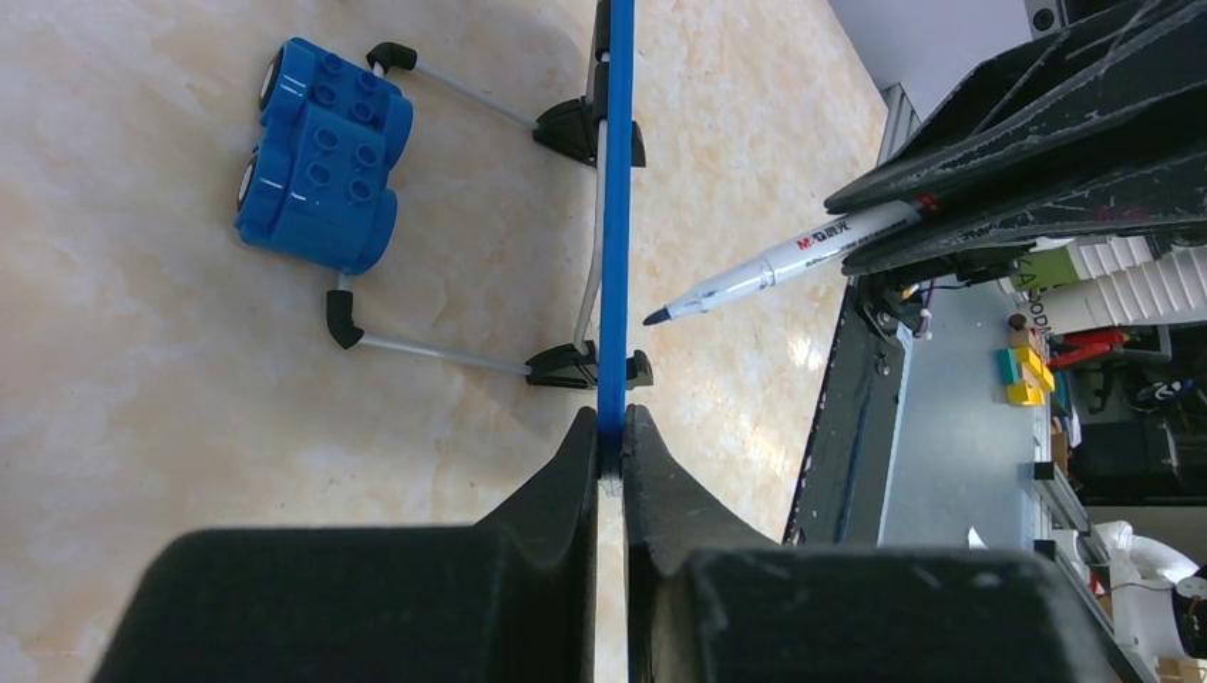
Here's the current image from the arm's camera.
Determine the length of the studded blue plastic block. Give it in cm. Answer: It measures roughly 8.4 centimeters.
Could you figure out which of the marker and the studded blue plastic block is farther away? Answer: The studded blue plastic block.
